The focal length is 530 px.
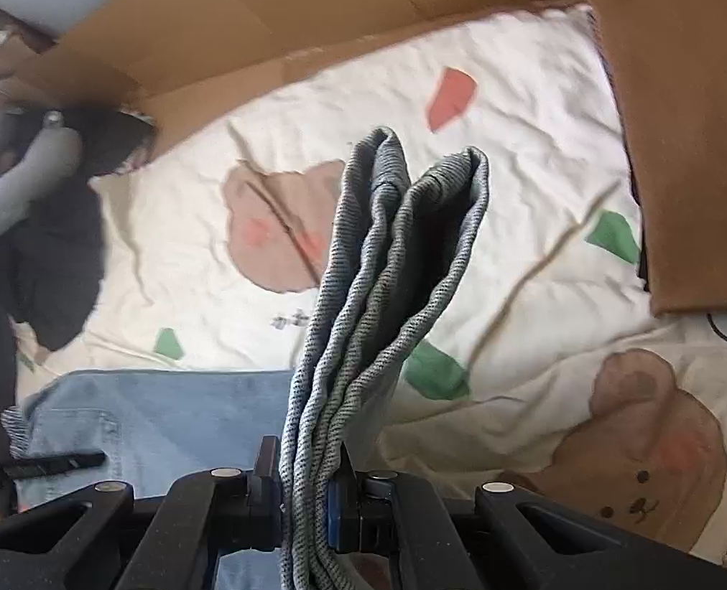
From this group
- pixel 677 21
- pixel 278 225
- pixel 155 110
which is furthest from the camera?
pixel 155 110

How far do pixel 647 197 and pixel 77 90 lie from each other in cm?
90.0

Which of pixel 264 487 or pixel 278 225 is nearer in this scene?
pixel 264 487

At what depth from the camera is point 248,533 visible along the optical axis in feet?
0.291

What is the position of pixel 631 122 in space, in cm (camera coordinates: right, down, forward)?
(21.8, -13.9, 37.2)

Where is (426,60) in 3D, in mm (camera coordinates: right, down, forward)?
(80, -280, 590)

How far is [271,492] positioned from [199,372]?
1.823 ft

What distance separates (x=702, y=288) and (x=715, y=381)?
84 millimetres

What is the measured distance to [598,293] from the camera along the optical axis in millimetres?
445

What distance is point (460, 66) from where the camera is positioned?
22.32 inches

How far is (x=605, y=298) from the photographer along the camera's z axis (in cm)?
44.1

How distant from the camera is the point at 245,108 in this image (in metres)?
0.709

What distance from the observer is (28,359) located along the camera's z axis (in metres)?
0.802

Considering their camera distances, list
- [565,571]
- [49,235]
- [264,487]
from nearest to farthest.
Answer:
[565,571], [264,487], [49,235]

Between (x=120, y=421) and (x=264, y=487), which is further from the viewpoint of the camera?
(x=120, y=421)

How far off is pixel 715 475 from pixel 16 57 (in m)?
1.069

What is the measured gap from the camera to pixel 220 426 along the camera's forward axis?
591mm

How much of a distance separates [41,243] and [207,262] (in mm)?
307

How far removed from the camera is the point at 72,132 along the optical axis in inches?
31.21

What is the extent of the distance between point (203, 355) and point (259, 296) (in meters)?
0.107

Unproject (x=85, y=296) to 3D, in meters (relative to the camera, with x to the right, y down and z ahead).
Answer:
(-0.426, 0.000, 0.739)

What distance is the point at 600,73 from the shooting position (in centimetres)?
48.0

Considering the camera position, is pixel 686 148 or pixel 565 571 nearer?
pixel 565 571
